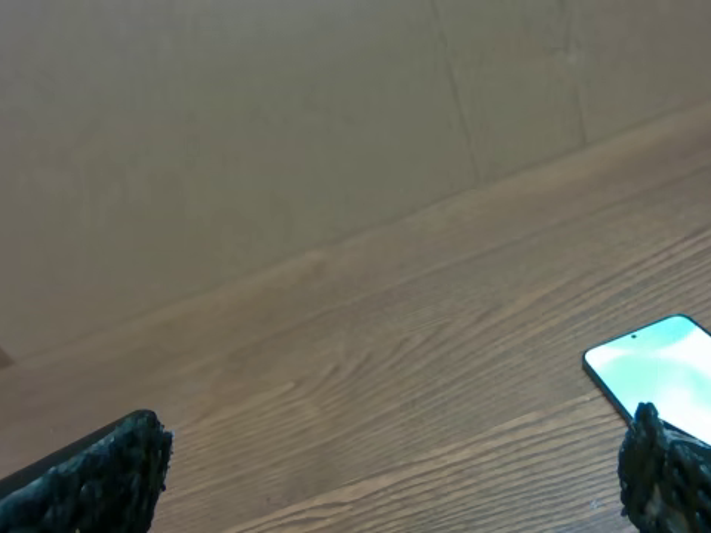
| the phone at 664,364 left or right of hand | right |
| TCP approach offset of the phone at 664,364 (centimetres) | 16.3 |
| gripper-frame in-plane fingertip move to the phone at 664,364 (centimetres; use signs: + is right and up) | (15.9, -10.8) |
